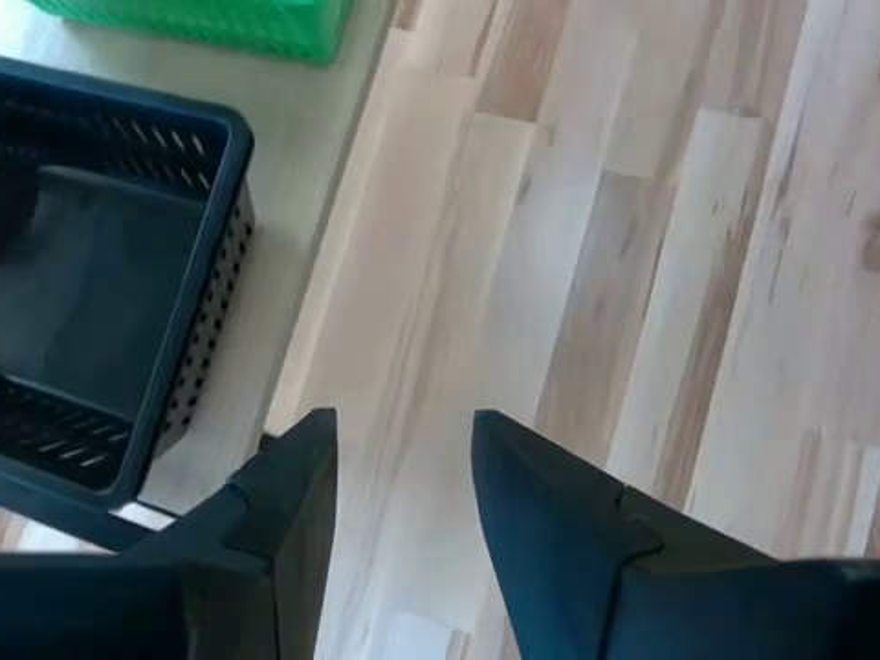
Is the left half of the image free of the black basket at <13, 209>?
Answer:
no
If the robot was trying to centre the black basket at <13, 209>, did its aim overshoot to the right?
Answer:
yes
